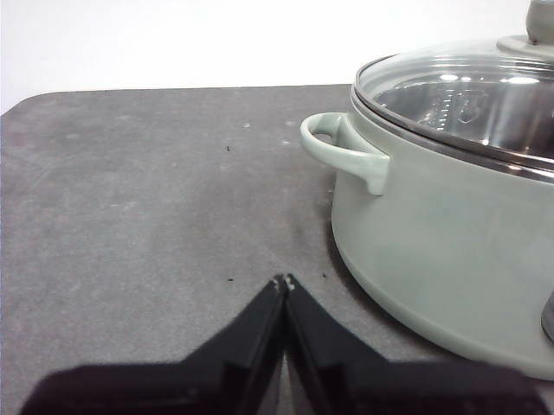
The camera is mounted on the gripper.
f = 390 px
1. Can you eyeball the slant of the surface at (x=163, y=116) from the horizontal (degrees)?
0 deg.
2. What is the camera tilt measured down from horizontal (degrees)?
33 deg.
